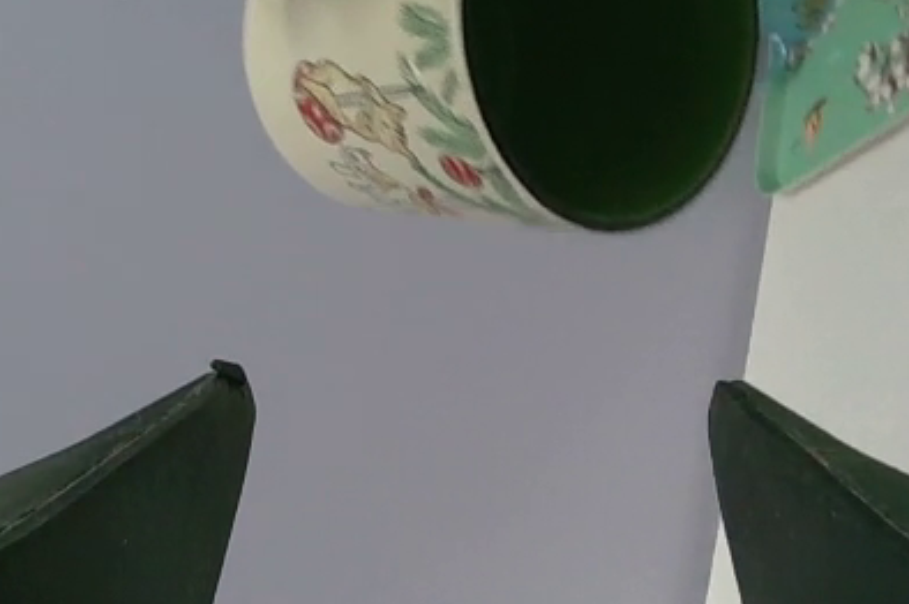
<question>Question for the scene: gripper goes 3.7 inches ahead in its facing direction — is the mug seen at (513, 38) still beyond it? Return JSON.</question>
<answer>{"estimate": true}</answer>
